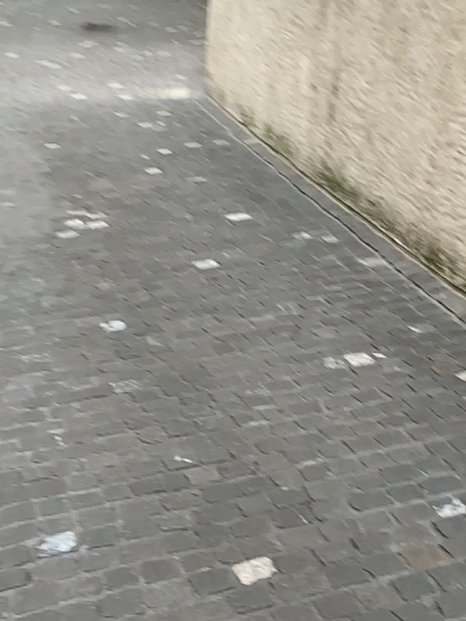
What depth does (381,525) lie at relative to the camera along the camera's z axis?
2756mm

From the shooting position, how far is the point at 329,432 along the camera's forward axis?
10.8ft

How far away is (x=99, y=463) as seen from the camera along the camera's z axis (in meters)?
3.18

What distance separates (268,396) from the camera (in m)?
3.56

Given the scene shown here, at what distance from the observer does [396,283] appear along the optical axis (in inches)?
180

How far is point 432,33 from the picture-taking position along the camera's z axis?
4.38 m

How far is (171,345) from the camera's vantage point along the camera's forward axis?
4.02 meters

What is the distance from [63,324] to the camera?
428 cm
